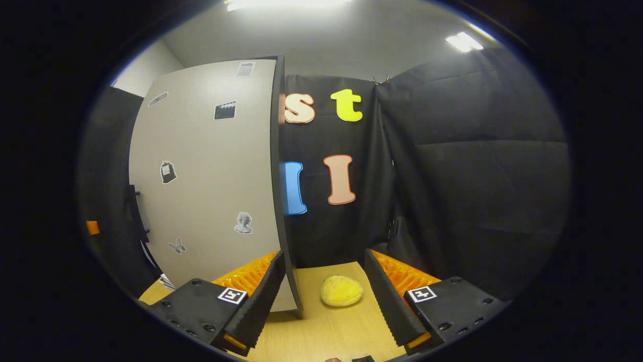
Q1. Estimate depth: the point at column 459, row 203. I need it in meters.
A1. Around 0.505 m.

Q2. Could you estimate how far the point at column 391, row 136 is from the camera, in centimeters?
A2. Its depth is about 96.9 cm.

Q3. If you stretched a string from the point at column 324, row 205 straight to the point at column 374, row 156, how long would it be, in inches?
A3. The distance is about 19.1 in.

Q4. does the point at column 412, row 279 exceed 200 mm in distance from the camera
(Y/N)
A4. N

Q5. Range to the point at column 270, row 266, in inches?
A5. Maybe 4.2 in.

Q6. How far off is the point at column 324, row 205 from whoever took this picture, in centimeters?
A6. That's 95.3 cm.

